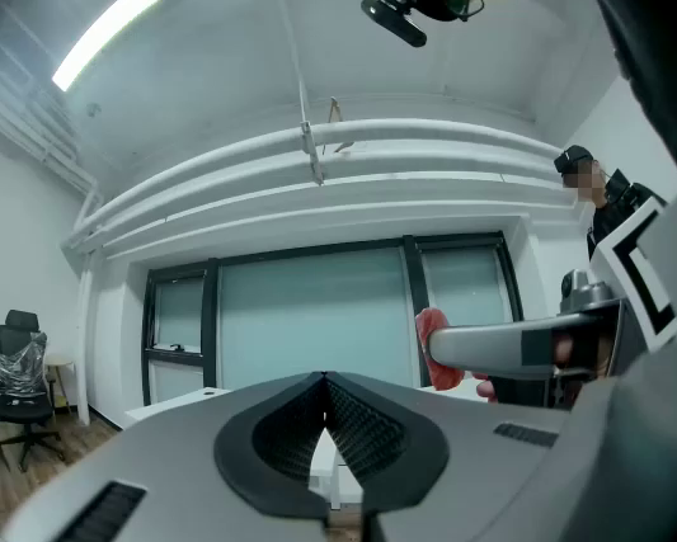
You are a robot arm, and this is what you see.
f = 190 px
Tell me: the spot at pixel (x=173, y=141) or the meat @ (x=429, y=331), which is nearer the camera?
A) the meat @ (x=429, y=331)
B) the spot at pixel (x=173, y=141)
A)
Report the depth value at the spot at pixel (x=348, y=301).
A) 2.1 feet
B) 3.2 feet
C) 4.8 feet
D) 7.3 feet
C)
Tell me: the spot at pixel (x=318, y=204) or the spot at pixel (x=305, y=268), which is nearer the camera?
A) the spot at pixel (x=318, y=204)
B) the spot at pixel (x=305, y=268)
A)
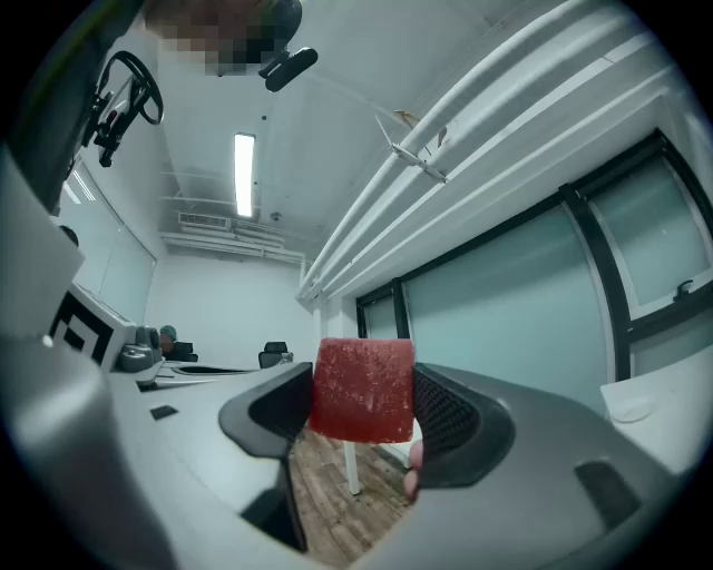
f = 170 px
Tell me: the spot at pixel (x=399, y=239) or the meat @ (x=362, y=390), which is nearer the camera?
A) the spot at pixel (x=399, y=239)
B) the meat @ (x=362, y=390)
B)
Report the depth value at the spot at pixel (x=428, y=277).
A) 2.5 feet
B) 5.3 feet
B)
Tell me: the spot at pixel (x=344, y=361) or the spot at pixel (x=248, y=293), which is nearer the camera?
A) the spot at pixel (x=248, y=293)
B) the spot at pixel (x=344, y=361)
B)
